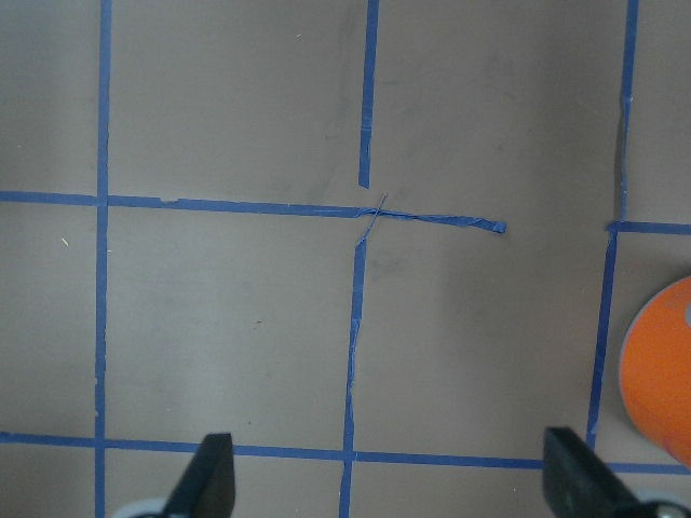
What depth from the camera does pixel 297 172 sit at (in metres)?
0.47

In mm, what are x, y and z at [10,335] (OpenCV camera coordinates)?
(-323, 72, 479)

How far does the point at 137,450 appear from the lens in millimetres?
491

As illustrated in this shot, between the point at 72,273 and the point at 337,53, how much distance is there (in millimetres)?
322

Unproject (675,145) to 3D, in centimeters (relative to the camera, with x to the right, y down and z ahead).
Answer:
(30.4, -10.7, 46.2)

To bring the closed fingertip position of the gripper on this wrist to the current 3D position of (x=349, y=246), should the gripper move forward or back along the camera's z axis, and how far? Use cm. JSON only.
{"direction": "forward", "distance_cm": 31.1}

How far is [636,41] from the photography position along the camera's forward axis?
17.87 inches

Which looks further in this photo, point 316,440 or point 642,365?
point 316,440

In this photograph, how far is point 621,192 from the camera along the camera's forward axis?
0.47 m

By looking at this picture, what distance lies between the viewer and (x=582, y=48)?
45.5 cm

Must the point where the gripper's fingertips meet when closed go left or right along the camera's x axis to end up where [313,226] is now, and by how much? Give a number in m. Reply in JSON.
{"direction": "left", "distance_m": 0.043}

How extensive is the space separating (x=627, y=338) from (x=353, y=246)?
268 mm

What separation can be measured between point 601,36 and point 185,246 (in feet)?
1.41

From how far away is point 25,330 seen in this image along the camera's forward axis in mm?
479

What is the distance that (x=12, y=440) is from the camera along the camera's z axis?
490 mm

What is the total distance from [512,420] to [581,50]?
13.88 inches

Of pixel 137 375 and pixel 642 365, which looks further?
pixel 137 375

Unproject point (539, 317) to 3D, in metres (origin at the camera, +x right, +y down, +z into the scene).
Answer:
(0.183, 0.054, 0.478)

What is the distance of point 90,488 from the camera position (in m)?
0.49

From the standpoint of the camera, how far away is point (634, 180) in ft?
1.53

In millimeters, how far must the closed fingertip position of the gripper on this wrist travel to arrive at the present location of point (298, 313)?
322

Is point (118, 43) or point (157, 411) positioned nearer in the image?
point (118, 43)

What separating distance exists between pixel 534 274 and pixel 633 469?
0.22 m

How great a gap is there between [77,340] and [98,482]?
5.71 inches

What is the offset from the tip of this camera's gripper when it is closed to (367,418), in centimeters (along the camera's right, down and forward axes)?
(0.8, 9.5, 32.7)
